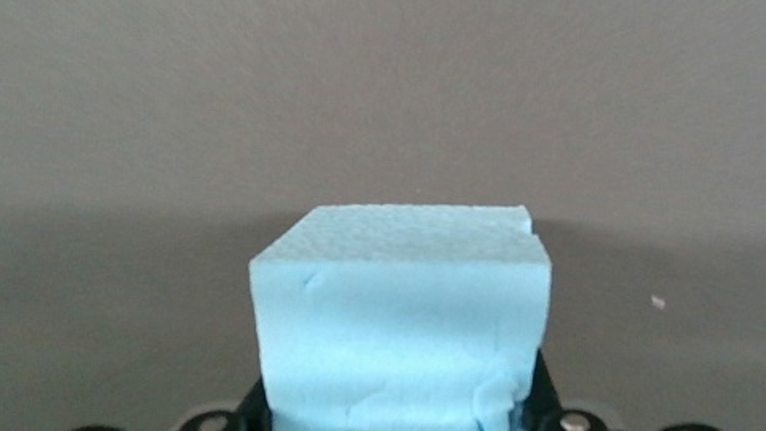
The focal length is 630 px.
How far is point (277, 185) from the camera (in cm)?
20.9
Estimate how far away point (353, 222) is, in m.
0.181
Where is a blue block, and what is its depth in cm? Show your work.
Pixel: (399, 316)
Edges: (263, 373), (531, 373)
Span in pixels = 531 − 263 = 268 px
Actual span ≈ 5.8 cm
Depth = focal length × actual span / span in pixels = 630 × 5.8 / 268 = 13.6 cm
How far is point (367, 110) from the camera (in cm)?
20.5
